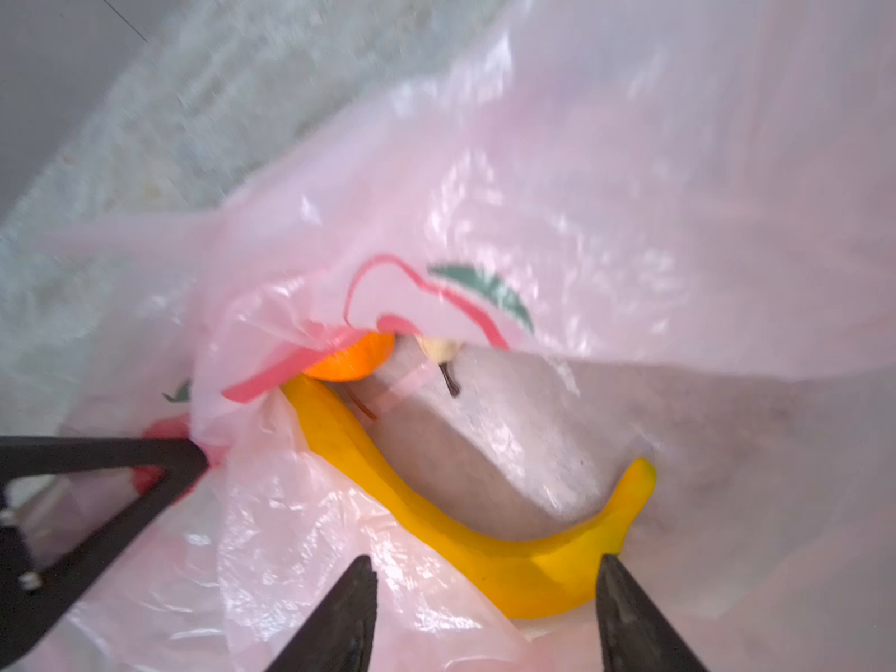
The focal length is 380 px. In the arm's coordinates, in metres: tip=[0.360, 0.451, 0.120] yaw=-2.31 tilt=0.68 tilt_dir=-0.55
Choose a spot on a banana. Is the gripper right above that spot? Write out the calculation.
Banana: at (537, 577)
Going straight down, the gripper lands at: (510, 506)
Offset right in the picture ~ 0.013 m
Offset up in the picture ~ -0.023 m
Picture right, in the arm's axes = (cos(yaw), sin(yaw)) = (cos(-2.31), sin(-2.31)) = (-0.674, -0.739)
Picture up, in the arm's axes = (-sin(yaw), cos(yaw)) = (0.739, -0.674)
Move = offset right * picture right + offset up * picture up = 0.013 * (-0.674, -0.739) + (-0.023) * (0.739, -0.674) = (-0.026, 0.006) m
Target = tip + move = (0.360, 0.451) + (-0.026, 0.006) = (0.334, 0.457) m
Distance to move = sqrt((-0.026)**2 + 0.006**2) = 0.027 m
Lined up (within 0.02 m)? 0.027 >= 0.02, so no
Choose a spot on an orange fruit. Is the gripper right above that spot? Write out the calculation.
Orange fruit: at (350, 365)
Going straight down, the gripper lands at: (510, 506)
Offset right in the picture ~ -0.073 m
Offset up in the picture ~ 0.065 m
Picture right, in the arm's axes = (cos(yaw), sin(yaw)) = (cos(-2.31), sin(-2.31)) = (-0.674, -0.739)
Picture up, in the arm's axes = (-sin(yaw), cos(yaw)) = (0.739, -0.674)
Move = offset right * picture right + offset up * picture up = -0.073 * (-0.674, -0.739) + 0.065 * (0.739, -0.674) = (0.097, 0.010) m
Target = tip + move = (0.360, 0.451) + (0.097, 0.010) = (0.457, 0.461) m
Distance to move = sqrt(0.097**2 + 0.010**2) = 0.098 m
Lined up (within 0.02 m)? 0.098 >= 0.02, so no
